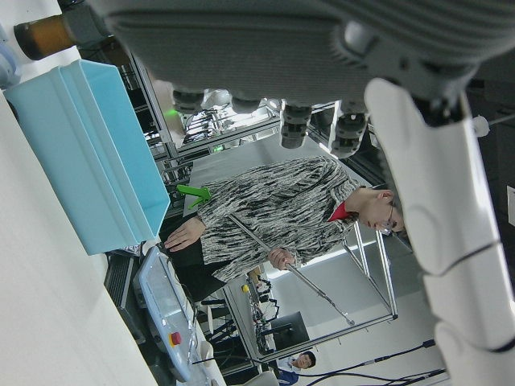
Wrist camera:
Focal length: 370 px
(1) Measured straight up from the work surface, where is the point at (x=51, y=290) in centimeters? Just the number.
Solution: 0.0
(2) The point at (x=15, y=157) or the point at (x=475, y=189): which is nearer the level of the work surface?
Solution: point at (x=15, y=157)
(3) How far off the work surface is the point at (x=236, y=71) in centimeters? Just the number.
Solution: 31.5
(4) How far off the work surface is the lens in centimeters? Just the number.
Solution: 30.9
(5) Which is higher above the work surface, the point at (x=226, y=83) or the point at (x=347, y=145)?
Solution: point at (x=347, y=145)
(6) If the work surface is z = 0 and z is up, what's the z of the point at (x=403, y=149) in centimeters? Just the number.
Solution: 34.5
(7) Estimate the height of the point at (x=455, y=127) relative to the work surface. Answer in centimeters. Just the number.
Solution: 35.4
